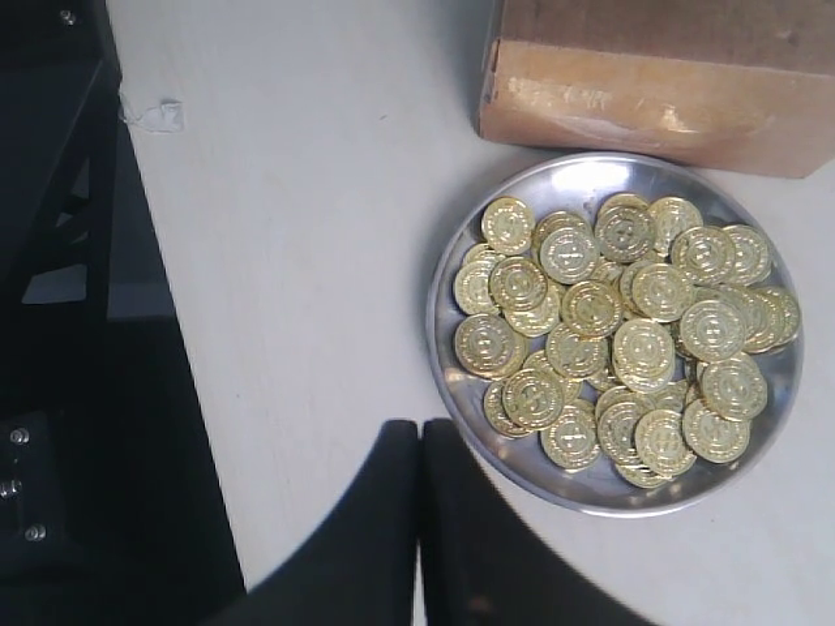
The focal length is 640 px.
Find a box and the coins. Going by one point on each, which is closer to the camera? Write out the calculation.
Box: at (654, 77), depth ≈ 30.2 cm
Coins: at (613, 320), depth ≈ 36.4 cm
Compare the depths: 30.2 < 36.4
Answer: box
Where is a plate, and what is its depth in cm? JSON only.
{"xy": [512, 458], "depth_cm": 35.2}
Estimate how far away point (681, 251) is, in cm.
37.0
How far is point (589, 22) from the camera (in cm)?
29.5
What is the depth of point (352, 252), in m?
0.389
